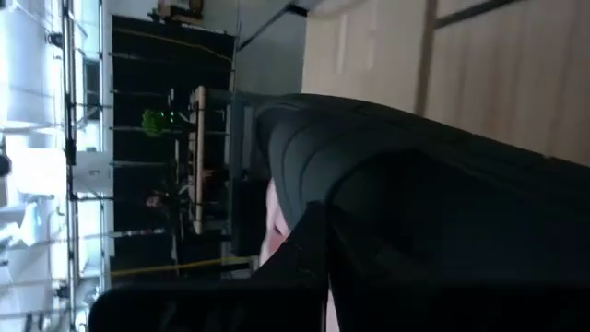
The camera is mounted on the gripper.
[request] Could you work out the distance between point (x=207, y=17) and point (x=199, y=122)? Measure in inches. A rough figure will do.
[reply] Taking depth into account, point (x=207, y=17) and point (x=199, y=122) are 128 in apart.
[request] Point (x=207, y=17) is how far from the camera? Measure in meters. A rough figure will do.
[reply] Seen from the camera, point (x=207, y=17) lies at a depth of 4.75 m.
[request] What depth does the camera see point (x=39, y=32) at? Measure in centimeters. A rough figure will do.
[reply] The range from the camera to point (x=39, y=32) is 325 cm.
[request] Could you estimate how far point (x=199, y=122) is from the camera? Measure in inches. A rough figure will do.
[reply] Point (x=199, y=122) appears at a camera distance of 92 in.
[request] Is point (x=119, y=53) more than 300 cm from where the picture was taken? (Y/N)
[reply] Y.
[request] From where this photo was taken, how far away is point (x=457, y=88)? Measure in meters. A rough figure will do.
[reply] Relative to the camera, point (x=457, y=88) sits at a depth of 0.35 m.
